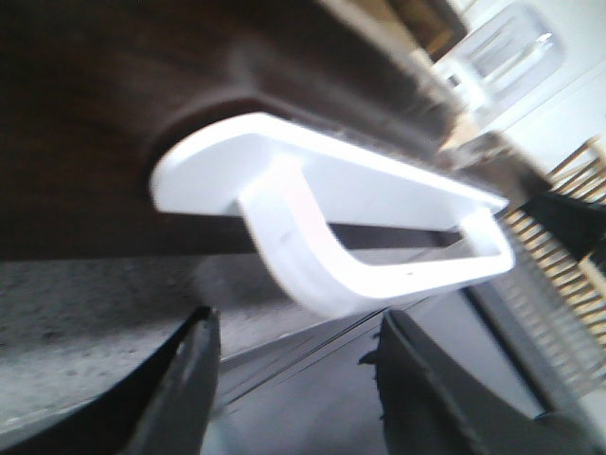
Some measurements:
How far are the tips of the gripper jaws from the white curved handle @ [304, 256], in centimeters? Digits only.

3.3

